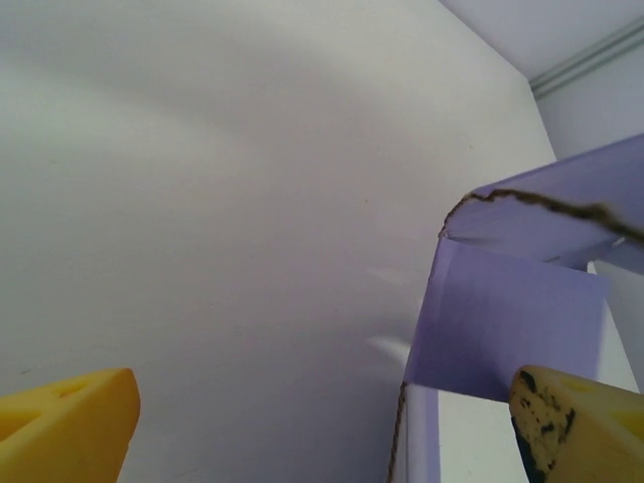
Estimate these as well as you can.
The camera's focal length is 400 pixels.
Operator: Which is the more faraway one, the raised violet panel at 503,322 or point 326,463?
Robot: point 326,463
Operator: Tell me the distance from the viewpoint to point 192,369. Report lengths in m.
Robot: around 0.161 meters
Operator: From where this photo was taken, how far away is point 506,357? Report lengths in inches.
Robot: around 4.5 inches
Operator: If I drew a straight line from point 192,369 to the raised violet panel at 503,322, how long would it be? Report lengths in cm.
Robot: around 11.9 centimeters
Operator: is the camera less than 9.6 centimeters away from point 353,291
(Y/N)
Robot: N
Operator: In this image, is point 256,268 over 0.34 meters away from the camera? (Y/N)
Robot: N
